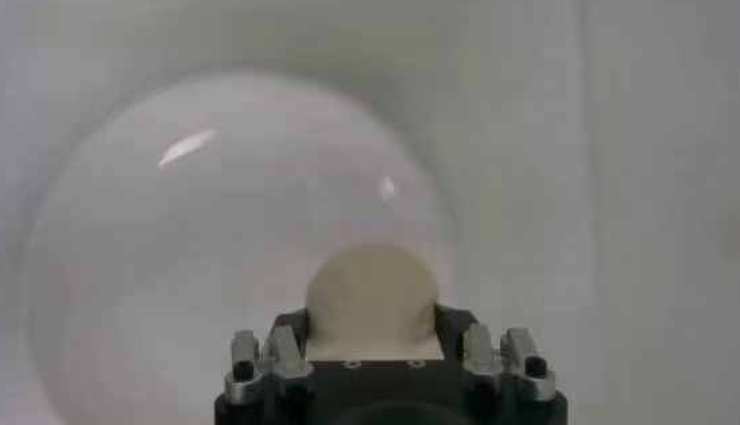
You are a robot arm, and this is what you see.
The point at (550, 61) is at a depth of 466 mm.
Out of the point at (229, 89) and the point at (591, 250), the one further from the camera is the point at (591, 250).
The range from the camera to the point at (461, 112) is 426 mm.
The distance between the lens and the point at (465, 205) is 423 mm.
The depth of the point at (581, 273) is 471 mm.
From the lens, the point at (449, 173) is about 418 mm away.
